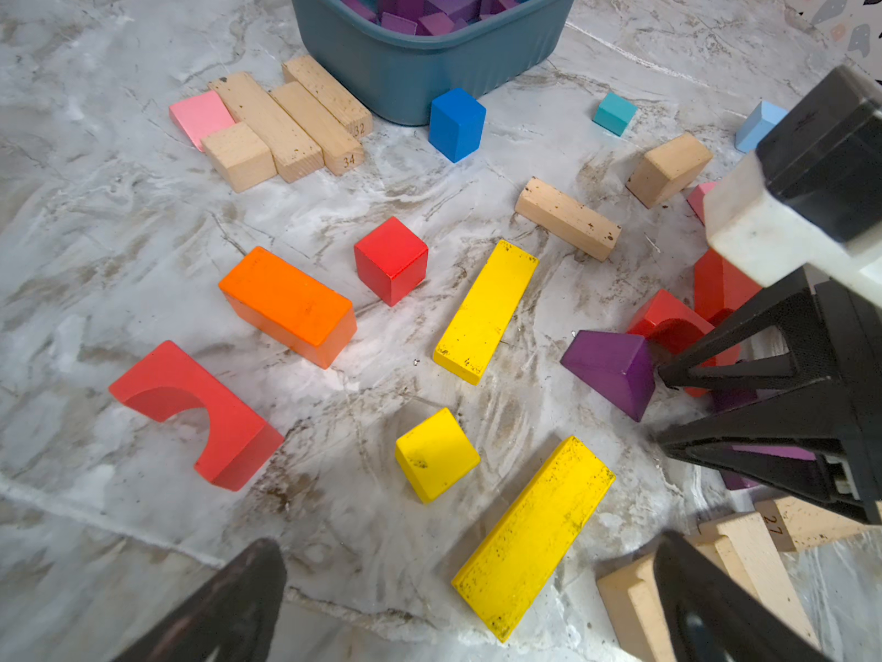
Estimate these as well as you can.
1. Distance of the teal cube at (x=617, y=111) from the gripper fingertips, in cm?
34.9 cm
2. How far the fingers are from the yellow bar at (x=499, y=582), in cm?
7.8 cm
